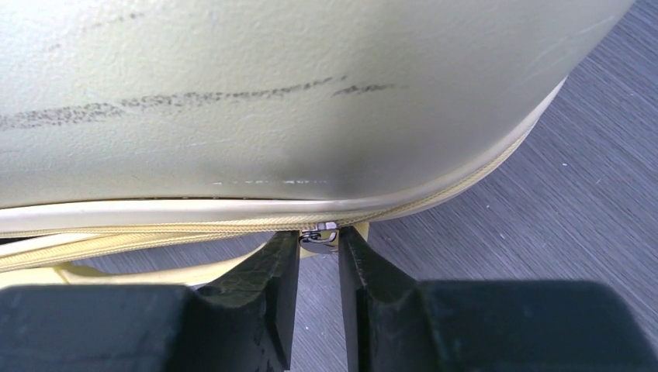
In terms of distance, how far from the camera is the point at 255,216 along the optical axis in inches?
4.50

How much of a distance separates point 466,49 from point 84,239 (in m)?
0.150

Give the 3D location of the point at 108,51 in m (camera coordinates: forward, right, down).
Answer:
(0.062, -0.041, -0.026)

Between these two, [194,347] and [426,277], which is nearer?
[194,347]

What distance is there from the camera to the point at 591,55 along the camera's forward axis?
0.753 feet

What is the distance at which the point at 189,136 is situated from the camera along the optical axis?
82mm

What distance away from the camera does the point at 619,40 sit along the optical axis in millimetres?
229

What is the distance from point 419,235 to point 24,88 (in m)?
0.216

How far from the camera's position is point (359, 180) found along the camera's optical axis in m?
0.104

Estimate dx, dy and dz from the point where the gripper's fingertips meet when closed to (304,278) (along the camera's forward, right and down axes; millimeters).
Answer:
(94, -12, 46)

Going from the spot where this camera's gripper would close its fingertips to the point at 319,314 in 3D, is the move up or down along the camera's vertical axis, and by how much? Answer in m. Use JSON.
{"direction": "down", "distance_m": 0.070}

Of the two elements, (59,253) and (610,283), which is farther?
(610,283)

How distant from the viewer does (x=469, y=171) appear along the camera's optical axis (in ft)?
0.372

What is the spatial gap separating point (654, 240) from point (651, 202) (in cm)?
2.4

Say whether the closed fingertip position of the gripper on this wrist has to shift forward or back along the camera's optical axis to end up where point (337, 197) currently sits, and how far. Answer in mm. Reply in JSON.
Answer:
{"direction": "back", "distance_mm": 38}

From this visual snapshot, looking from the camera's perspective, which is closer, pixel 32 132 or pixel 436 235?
pixel 32 132

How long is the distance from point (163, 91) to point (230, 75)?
0.015 m

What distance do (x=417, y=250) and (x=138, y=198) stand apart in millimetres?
181

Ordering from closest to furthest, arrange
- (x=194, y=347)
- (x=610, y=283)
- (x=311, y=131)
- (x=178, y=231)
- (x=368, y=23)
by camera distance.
(x=194, y=347)
(x=368, y=23)
(x=311, y=131)
(x=178, y=231)
(x=610, y=283)

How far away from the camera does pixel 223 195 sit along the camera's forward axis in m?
0.108

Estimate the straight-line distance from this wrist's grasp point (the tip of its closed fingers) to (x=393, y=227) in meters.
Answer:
0.102

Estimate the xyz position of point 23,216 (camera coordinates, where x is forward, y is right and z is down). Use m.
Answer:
(0.113, -0.102, 0.009)

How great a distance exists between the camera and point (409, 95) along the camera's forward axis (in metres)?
0.077

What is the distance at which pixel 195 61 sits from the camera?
0.213 ft

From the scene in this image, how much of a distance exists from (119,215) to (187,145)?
0.160 feet

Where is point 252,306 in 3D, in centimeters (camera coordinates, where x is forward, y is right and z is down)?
(6.0, -1.3, 2.1)

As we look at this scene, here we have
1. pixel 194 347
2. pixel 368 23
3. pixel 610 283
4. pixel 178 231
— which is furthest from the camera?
pixel 610 283
